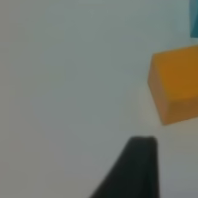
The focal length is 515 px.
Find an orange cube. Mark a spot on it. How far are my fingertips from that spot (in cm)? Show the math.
Where the fingertips would meet: pixel (192, 164), depth ≈ 12.0 cm
Orange cube: pixel (184, 84), depth ≈ 36.7 cm
Forward = object depth - fingertip depth = 36.7 - 12.0 = 24.7 cm
Right of the fingertips ≈ 0.4 cm
Down from the fingertips ≈ 0.7 cm
Straight-line distance = √(forward² + right² + down²) = √(24.7² + 0.4² + 0.7²) = 24.7 cm
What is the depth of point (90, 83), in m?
0.401
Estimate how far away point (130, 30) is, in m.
0.438
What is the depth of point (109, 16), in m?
0.445
